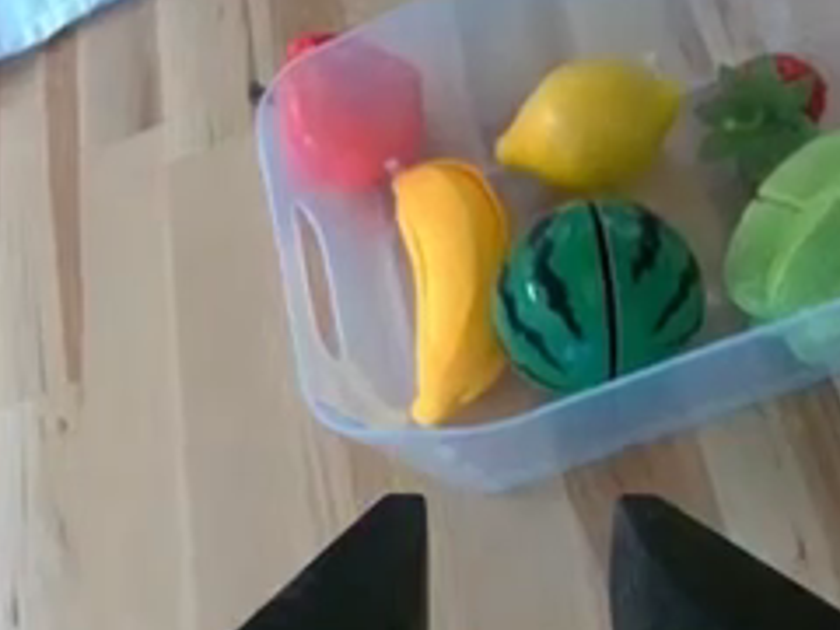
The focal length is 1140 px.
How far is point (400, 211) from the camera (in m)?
0.370
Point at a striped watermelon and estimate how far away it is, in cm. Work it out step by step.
Location: (596, 295)
Edge pixels: (500, 324), (690, 255)
Apparent size = √((690 − 500)² + (324 − 255)²) = 202 px
Real size ≈ 5.9 cm
Distance from the camera = focal length × real size / apparent size = 1140 × 5.9 / 202 = 33.3 cm
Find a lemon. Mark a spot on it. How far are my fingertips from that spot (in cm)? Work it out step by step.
Where the fingertips would meet: at (541, 555), depth ≈ 11.0 cm
Lemon: at (593, 124), depth ≈ 35.8 cm
Ahead = object depth − fingertip depth = 35.8 − 11.0 = 24.8 cm
Right of the fingertips ≈ 3.9 cm
Down from the fingertips ≈ -9.3 cm
Distance = √(ahead² + right² + down²) = √(24.8² + 3.9² + (-9.3)²) = 26.8 cm
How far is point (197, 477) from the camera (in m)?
0.412
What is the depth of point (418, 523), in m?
0.100
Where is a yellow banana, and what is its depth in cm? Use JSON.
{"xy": [446, 295], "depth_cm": 35.2}
